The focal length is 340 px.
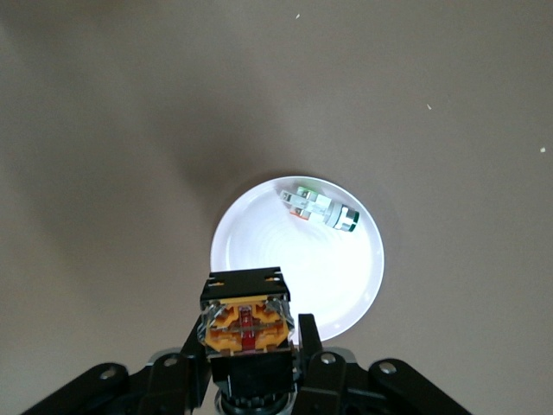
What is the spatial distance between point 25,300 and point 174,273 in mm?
186

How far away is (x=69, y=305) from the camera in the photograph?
0.39 metres

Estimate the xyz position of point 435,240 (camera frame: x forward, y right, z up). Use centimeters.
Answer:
(36.6, 17.2, -3.5)

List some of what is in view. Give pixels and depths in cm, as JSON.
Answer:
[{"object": "pink plate", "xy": [346, 285], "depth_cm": 36.9}, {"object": "orange switch", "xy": [246, 324], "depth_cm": 12.7}]

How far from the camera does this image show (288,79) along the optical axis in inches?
13.93

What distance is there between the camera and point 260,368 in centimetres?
12.6

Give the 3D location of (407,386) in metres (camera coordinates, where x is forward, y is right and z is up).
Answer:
(0.099, 0.038, -0.053)

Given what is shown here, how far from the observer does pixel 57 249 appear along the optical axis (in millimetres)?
385

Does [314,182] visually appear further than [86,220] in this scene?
No

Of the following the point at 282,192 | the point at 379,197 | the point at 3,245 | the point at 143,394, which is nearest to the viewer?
the point at 143,394

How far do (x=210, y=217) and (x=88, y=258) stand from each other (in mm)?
152

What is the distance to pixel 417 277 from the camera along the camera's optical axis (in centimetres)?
37.1

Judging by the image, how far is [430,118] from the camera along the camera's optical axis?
352 mm

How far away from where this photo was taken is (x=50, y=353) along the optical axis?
1.312 ft

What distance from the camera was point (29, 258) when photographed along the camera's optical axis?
38.8 cm

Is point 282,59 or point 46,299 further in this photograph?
point 46,299

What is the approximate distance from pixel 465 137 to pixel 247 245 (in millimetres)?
261

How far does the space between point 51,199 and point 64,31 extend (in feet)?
0.60
